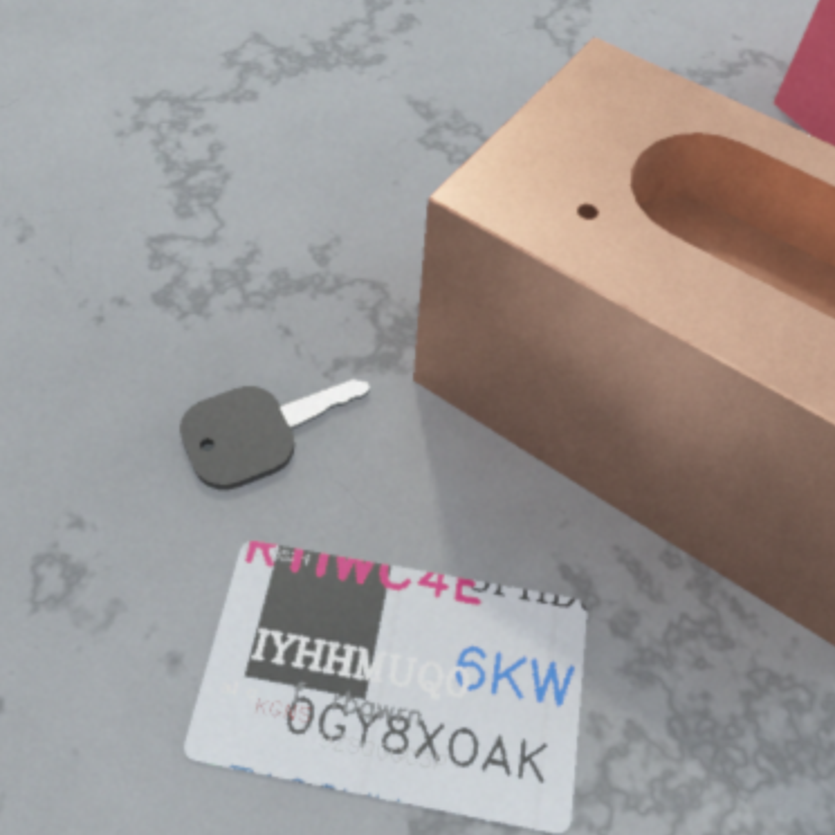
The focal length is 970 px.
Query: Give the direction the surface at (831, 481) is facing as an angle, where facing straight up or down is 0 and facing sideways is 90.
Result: approx. 90°
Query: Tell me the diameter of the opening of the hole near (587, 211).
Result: approx. 0.5 cm
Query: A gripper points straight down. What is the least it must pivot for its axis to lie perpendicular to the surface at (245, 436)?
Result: approx. 0°
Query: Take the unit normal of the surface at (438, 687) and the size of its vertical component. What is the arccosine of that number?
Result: approx. 0°
